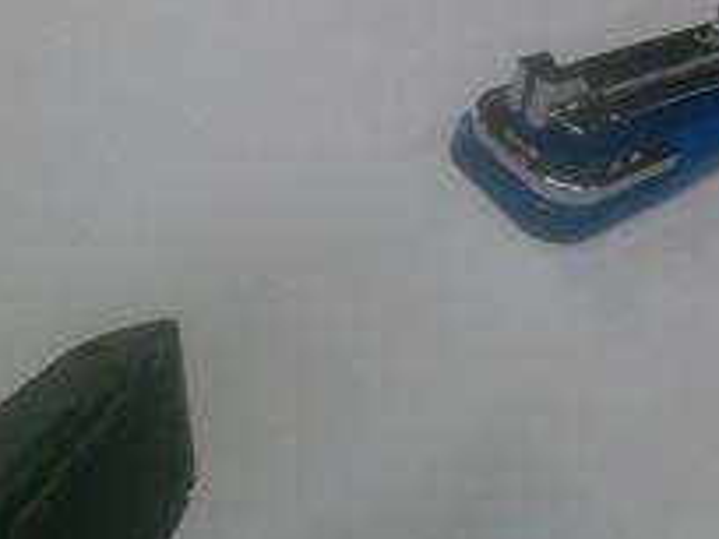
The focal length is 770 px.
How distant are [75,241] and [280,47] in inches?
4.23

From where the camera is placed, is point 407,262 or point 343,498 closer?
point 343,498

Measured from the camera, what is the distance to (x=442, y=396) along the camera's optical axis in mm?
179

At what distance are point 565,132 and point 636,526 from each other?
0.110m

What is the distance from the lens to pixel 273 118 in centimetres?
25.0

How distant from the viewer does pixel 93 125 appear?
0.800 ft

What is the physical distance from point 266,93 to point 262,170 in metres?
0.039

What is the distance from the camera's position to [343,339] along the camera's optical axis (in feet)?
0.624

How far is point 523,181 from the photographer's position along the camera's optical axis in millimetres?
217

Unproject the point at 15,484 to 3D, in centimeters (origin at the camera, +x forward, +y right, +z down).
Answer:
(6.4, -2.7, 1.7)

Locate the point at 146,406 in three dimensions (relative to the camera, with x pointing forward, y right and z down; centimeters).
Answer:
(8.3, -2.2, 1.5)

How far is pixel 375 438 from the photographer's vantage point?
17.2cm

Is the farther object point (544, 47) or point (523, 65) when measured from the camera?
point (544, 47)

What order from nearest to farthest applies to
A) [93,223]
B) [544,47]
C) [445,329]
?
[445,329]
[93,223]
[544,47]

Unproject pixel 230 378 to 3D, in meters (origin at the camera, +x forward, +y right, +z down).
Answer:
(0.182, -0.030, 0.026)

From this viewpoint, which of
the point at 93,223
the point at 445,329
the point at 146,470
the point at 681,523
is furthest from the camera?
the point at 93,223

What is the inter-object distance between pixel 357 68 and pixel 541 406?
5.69 inches

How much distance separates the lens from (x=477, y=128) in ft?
0.754

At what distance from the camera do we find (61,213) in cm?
21.8

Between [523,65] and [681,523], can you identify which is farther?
[523,65]

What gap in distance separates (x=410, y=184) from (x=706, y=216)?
91 millimetres

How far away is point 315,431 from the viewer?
0.173m
